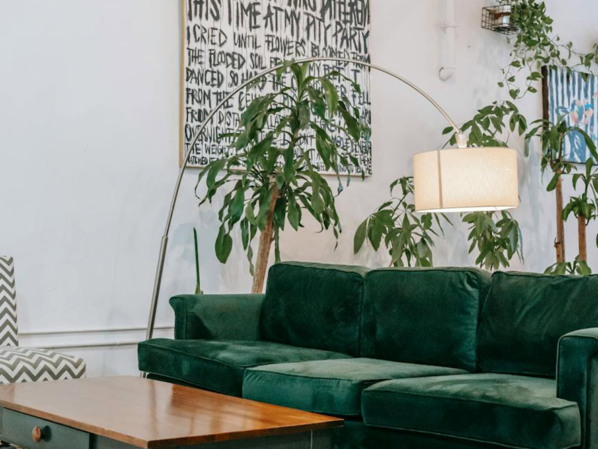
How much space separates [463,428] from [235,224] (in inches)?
92.7

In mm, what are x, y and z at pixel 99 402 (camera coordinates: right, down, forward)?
(-597, 532, 2514)

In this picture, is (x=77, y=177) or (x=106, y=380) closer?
(x=106, y=380)

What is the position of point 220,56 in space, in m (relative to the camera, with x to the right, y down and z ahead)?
(-0.44, -0.93, 4.67)

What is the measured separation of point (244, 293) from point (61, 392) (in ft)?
6.04

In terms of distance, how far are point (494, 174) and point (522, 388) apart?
97 cm

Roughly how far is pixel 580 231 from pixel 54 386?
4.31 metres

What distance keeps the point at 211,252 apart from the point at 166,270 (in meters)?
0.29

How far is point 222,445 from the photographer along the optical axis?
2085 millimetres

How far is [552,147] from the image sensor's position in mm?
5872

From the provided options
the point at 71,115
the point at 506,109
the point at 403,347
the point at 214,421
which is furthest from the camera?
the point at 506,109

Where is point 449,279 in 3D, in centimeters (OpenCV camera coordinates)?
(60, 22, 336)

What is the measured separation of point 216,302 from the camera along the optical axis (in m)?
3.90

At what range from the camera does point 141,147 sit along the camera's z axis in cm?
444

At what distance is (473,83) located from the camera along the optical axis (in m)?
5.83

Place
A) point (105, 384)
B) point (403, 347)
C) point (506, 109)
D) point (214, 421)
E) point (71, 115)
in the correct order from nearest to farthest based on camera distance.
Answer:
point (214, 421)
point (105, 384)
point (403, 347)
point (71, 115)
point (506, 109)

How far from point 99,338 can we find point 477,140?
102 inches

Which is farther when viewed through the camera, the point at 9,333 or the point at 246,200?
the point at 246,200

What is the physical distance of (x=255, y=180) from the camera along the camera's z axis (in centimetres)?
459

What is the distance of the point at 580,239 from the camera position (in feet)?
19.9

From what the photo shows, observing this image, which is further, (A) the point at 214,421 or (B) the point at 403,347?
(B) the point at 403,347

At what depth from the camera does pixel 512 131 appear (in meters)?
5.71

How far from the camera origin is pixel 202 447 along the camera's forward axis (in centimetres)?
205
